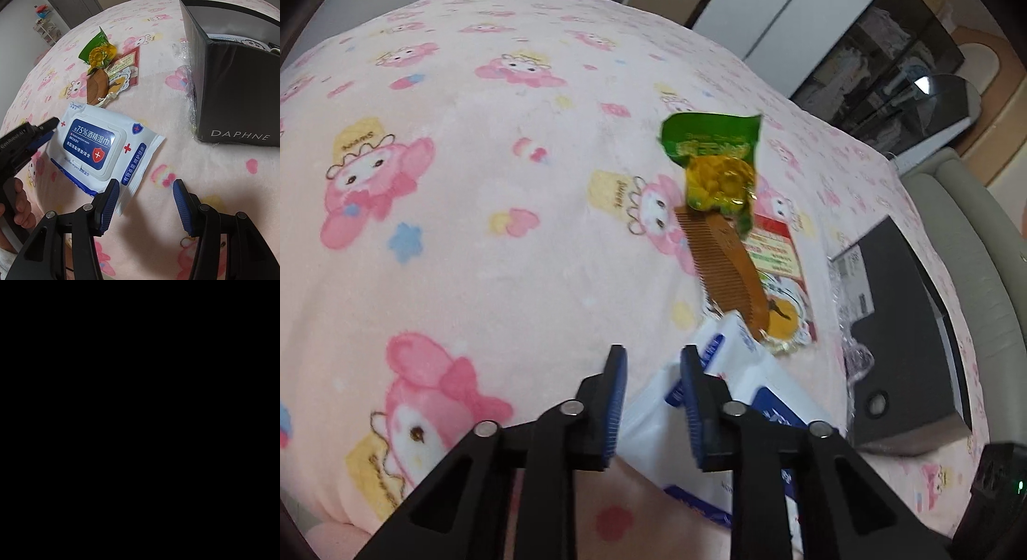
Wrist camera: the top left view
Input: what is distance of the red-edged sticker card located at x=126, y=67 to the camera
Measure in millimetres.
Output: 211 millimetres from the camera.
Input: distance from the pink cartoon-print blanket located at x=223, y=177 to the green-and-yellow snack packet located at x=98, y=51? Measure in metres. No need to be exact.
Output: Best guess: 0.32 metres.
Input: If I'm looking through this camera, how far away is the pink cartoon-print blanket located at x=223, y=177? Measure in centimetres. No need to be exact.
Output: 11 centimetres.
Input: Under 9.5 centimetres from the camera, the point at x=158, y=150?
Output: No.
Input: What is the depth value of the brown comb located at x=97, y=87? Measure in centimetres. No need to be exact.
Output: It's roughly 22 centimetres from the lens.
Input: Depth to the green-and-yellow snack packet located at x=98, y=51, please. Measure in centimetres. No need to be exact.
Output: I'd say 23 centimetres.
